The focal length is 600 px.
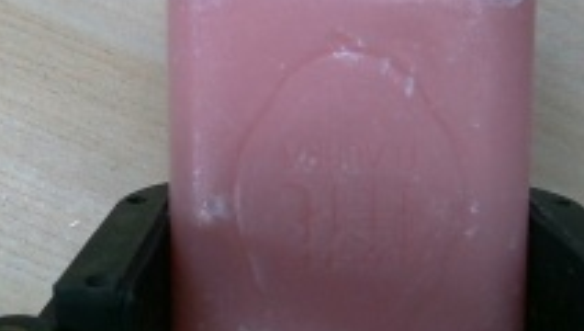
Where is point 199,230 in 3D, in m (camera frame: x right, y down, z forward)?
(-0.013, 0.009, 0.083)

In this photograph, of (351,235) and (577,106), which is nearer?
(351,235)

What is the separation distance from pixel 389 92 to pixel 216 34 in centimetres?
2.4

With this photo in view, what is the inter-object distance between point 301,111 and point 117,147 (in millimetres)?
54

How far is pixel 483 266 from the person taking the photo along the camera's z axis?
81 mm

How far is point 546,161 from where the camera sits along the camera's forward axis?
0.112 meters

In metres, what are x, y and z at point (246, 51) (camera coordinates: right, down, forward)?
(-0.006, -0.015, 0.080)

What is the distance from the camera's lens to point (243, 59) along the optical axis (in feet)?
0.261

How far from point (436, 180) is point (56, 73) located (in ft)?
0.260

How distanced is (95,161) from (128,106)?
0.043 ft

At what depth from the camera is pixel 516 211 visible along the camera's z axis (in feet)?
0.266

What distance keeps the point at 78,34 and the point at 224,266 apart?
0.203ft

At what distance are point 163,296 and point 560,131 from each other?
0.077 meters

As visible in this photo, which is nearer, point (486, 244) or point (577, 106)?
point (486, 244)

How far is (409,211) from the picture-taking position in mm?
80

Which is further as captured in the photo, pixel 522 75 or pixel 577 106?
pixel 577 106

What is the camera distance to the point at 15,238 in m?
0.123

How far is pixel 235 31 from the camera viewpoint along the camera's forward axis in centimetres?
7.9

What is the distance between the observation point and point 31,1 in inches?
4.65

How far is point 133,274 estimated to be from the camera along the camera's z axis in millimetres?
72

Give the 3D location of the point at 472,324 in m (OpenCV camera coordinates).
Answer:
(0.025, 0.022, 0.082)
